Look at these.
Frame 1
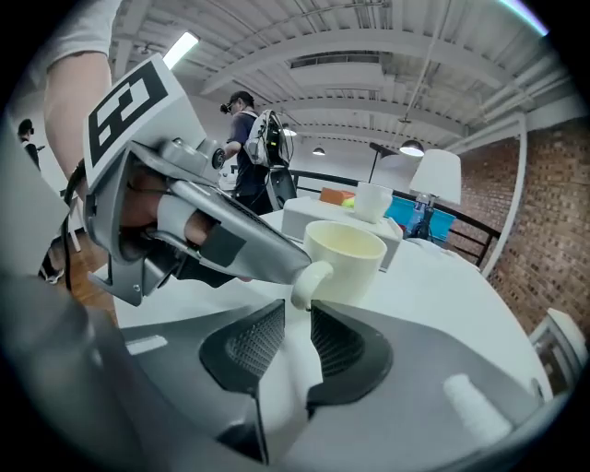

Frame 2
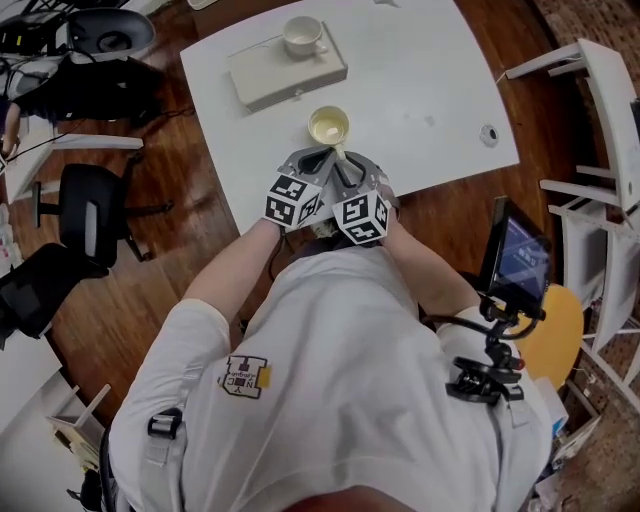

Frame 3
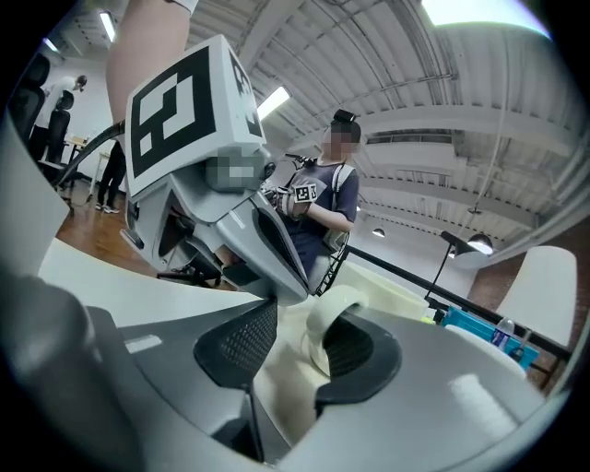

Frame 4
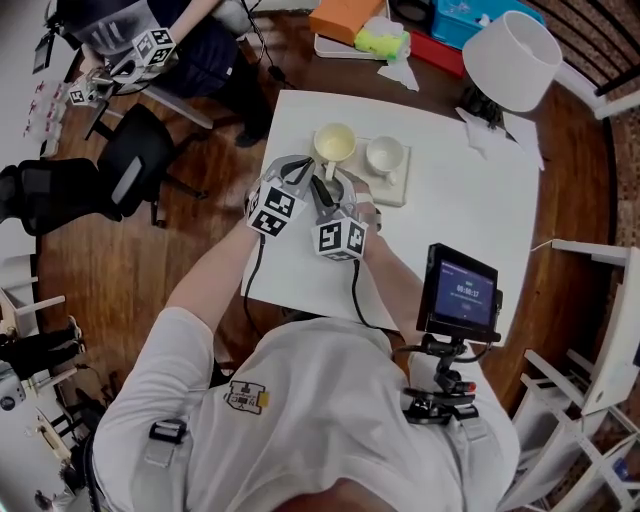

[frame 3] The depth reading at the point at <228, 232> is 8 centimetres.
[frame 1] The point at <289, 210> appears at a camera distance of 30 centimetres.
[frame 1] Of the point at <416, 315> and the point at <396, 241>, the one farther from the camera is the point at <396, 241>.
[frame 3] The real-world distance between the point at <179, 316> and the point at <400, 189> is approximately 390 centimetres.
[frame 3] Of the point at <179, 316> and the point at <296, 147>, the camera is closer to the point at <179, 316>.
